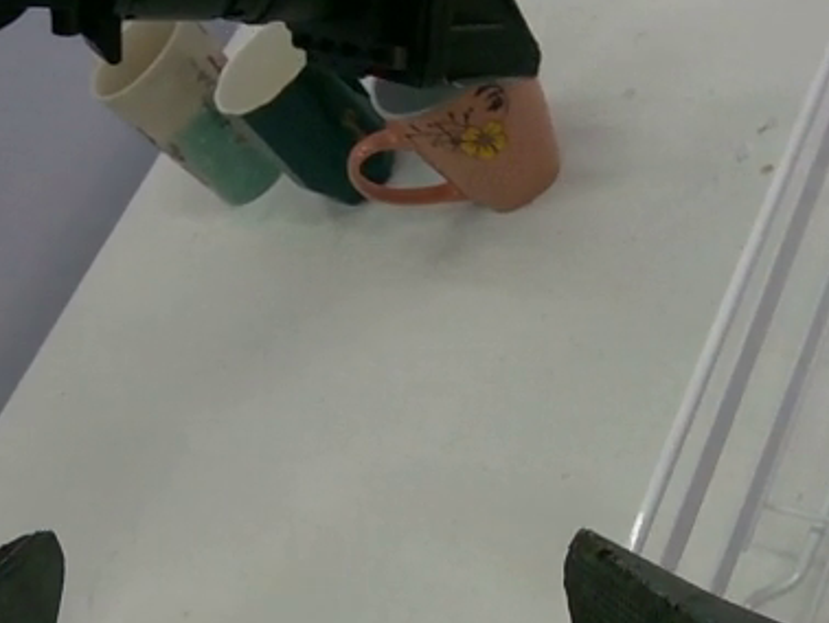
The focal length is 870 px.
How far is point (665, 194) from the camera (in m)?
0.451
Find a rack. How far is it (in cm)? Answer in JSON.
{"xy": [827, 479], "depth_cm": 34.3}
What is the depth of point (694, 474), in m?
0.286
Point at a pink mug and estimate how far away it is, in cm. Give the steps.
Position in the image: (485, 134)
Endpoints: (356, 145), (555, 145)
Size in the image = 555 - 356 = 199 px
Real size ≈ 11.2 cm
Depth = focal length · real size / size in the image = 870 · 11.2 / 199 = 49.0 cm
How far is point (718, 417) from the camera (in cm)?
27.7
